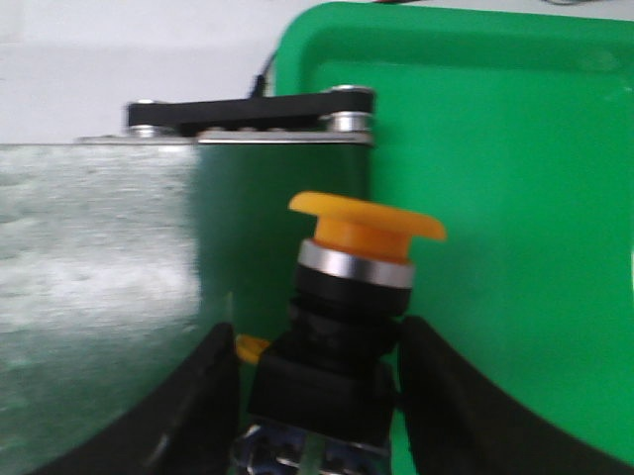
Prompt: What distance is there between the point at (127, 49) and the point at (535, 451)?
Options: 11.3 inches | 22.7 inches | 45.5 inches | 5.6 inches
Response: 11.3 inches

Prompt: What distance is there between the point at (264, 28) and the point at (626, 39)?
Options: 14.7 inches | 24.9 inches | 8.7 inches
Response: 8.7 inches

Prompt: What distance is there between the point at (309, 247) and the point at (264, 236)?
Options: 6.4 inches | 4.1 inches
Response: 4.1 inches

